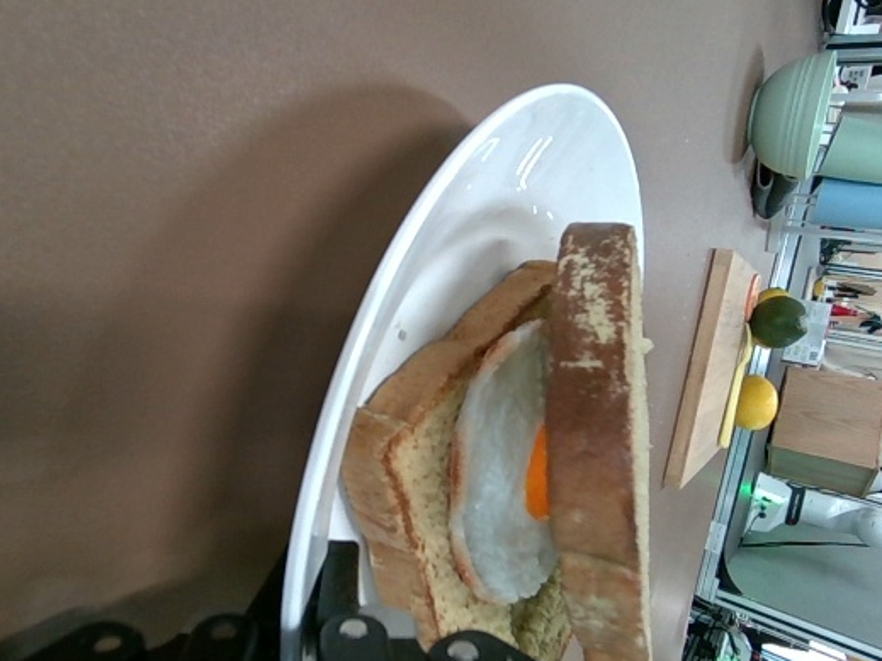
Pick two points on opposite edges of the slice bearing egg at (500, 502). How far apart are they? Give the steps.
Actual size ~ 7.4 cm
Opposite edges: (494, 343), (505, 601)
Apparent size = sqrt((505 - 494)**2 + (601 - 343)**2) = 258 px
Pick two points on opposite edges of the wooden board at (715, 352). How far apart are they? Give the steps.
Actual size ~ 23.1 cm
Opposite edges: (687, 481), (737, 255)
Apparent size = sqrt((737 - 687)**2 + (481 - 255)**2) = 231 px
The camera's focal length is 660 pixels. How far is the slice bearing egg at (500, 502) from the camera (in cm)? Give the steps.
Depth = focal length * actual size / apparent size = 660 * 7.4 / 258 = 18.9 cm
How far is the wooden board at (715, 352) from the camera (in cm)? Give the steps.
Depth = focal length * actual size / apparent size = 660 * 23.1 / 231 = 66.0 cm
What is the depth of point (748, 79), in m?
0.584
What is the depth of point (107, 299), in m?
0.113
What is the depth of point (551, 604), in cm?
22.0
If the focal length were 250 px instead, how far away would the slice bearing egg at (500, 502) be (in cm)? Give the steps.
Depth = focal length * actual size / apparent size = 250 * 7.4 / 258 = 7.2 cm
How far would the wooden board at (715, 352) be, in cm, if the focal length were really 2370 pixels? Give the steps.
Depth = focal length * actual size / apparent size = 2370 * 23.1 / 231 = 237.0 cm
